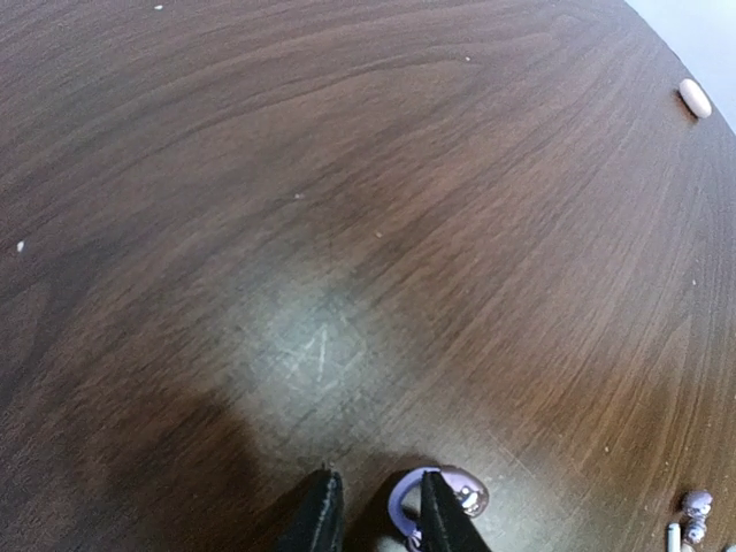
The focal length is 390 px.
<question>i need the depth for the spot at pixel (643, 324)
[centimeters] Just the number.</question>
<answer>15.7</answer>
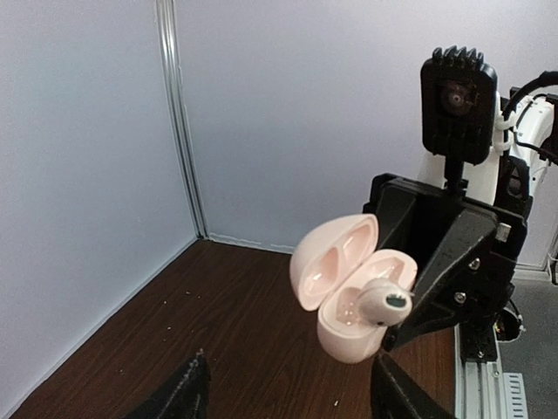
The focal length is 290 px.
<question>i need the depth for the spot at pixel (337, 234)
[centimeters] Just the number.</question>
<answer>10.2</answer>
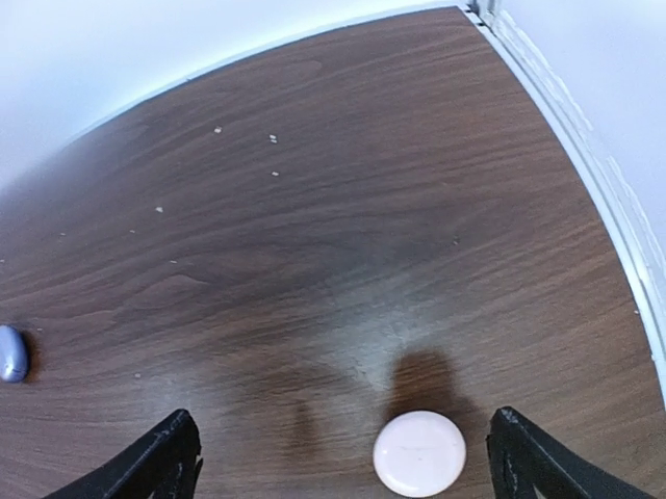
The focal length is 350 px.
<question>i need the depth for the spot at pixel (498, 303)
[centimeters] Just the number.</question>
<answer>19.8</answer>
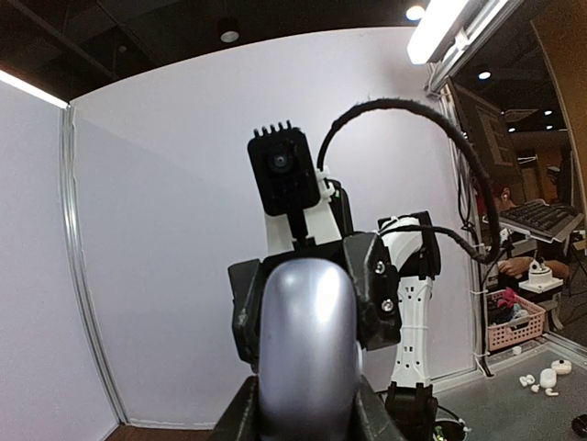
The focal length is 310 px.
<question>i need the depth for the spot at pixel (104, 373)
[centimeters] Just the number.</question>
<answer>69.0</answer>
